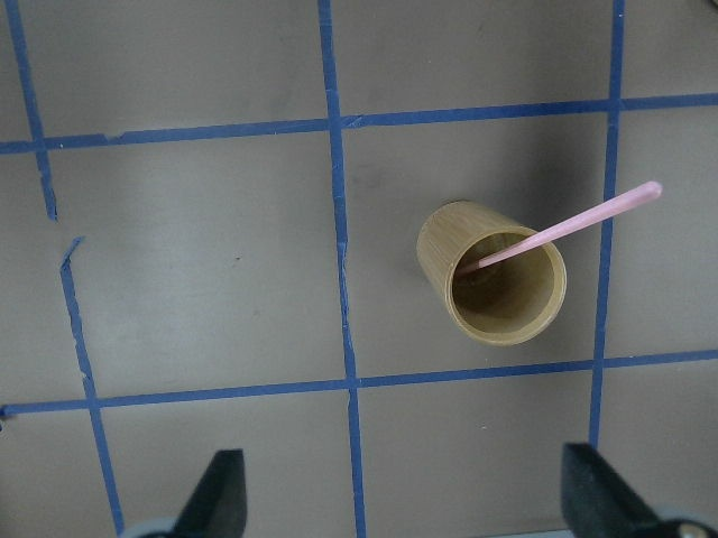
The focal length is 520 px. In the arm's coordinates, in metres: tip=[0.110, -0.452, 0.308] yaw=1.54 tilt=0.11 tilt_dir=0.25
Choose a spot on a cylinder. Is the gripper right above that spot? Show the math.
Cylinder: at (494, 280)
Where the gripper would land: (365, 265)
Error right in the image: about 0.110 m
Error up in the image: about -0.011 m
Image right, in the arm's axes = (cos(yaw), sin(yaw)) = (cos(1.54), sin(1.54)) = (0.031, 1.000)
Image up, in the arm's axes = (-sin(yaw), cos(yaw)) = (-1.000, 0.031)
Move = error right * image right + error up * image up = 0.110 * (0.031, 1.000) + (-0.011) * (-1.000, 0.031) = (0.014, 0.110) m
Goal = tip + move = (0.110, -0.452) + (0.014, 0.110) = (0.124, -0.342) m
Distance to move = sqrt(0.014^2 + 0.110^2) = 0.111 m
Lined up (within 0.02 m)? 0.111 >= 0.02, so no
